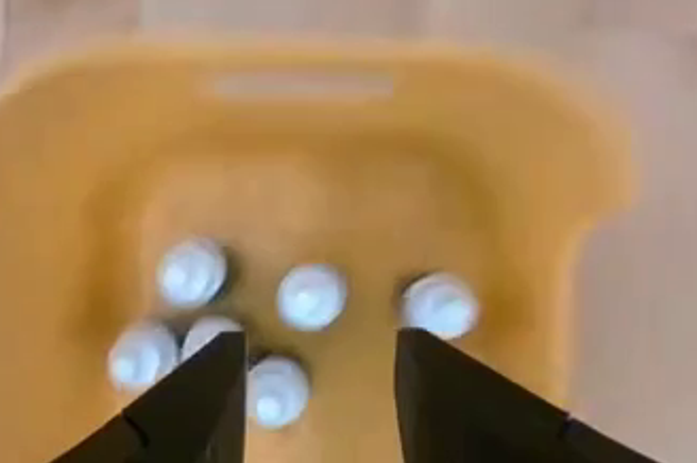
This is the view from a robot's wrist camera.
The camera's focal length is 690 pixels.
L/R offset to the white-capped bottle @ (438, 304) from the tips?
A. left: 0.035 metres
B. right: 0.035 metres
B.
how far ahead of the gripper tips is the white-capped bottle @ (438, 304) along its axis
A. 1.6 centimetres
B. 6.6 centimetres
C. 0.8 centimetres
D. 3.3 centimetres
B.
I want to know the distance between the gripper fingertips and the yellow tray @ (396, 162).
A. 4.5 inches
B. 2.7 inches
A.
